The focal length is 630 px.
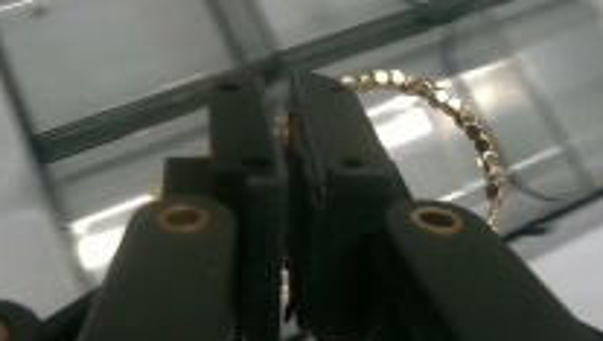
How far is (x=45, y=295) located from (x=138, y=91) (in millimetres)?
58

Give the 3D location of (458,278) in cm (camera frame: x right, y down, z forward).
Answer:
(1.7, 1.2, 7.0)

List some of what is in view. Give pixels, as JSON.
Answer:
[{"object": "thin gold beaded bracelet", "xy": [461, 120]}]

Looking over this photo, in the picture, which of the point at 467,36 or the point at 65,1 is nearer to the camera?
the point at 65,1

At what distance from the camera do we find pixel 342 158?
0.084 m

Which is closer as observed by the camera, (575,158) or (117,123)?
(117,123)

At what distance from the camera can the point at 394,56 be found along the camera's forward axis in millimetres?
189

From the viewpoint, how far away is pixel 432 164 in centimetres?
18.1

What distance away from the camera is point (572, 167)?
0.193 meters

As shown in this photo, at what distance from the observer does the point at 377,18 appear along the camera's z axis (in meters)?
0.189

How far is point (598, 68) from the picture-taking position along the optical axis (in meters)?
0.208

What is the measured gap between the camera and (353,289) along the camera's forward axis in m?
0.086

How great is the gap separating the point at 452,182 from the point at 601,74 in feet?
0.216

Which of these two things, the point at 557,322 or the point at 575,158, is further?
the point at 575,158

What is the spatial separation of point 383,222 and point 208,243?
0.022m

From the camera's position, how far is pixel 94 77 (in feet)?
0.536

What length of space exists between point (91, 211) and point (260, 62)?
2.42 inches

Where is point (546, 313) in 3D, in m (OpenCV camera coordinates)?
(0.024, 0.014, 0.065)
